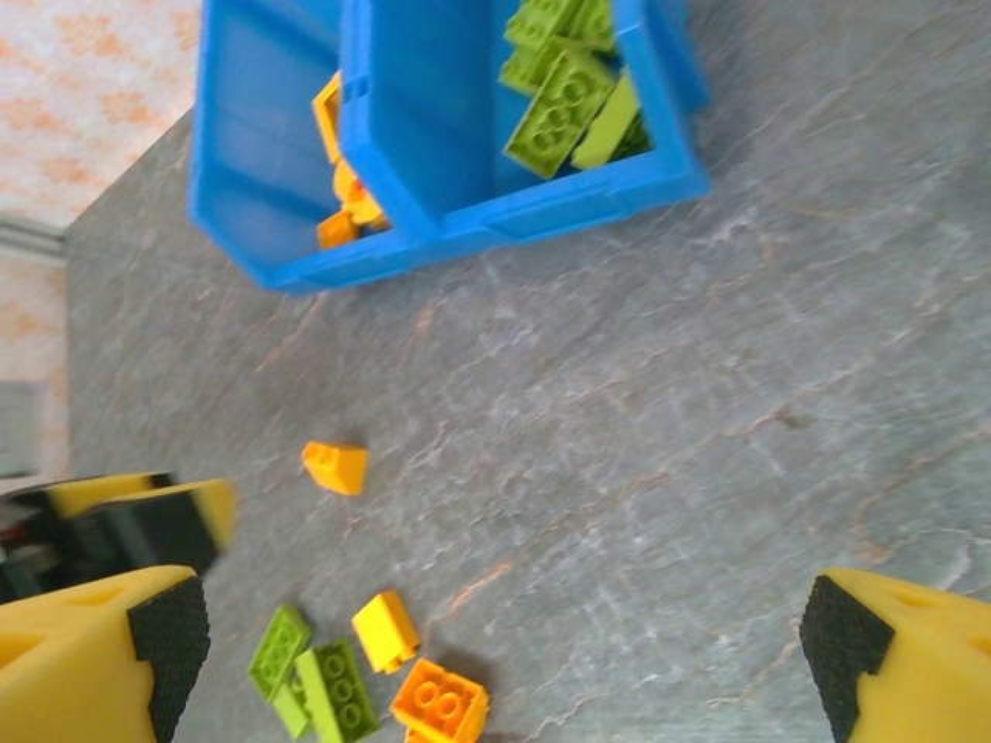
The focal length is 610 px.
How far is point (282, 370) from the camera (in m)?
0.493
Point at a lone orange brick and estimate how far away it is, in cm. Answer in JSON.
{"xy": [336, 466], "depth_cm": 40.6}
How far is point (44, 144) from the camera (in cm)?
66.3
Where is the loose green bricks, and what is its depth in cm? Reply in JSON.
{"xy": [310, 674], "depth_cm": 39.1}
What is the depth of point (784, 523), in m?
0.278
